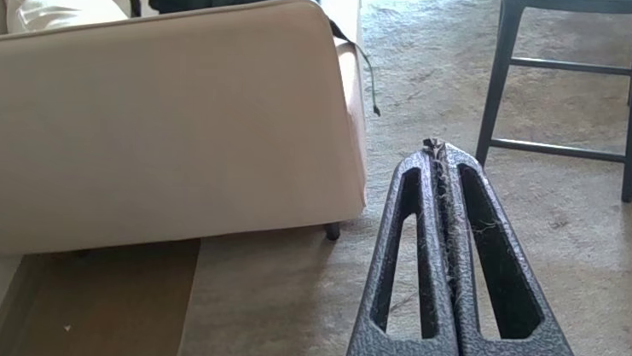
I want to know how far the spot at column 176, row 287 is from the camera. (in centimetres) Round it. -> 135 cm from the camera.
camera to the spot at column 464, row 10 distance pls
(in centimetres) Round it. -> About 187 cm from the camera.
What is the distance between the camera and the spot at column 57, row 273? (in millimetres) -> Maybe 1456 mm.
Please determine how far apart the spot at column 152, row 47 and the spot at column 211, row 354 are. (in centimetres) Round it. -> About 66 cm, straight-line.
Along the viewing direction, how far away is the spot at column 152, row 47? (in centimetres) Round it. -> It's roughly 89 cm from the lens.
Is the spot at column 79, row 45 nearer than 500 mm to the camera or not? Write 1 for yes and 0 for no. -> 0
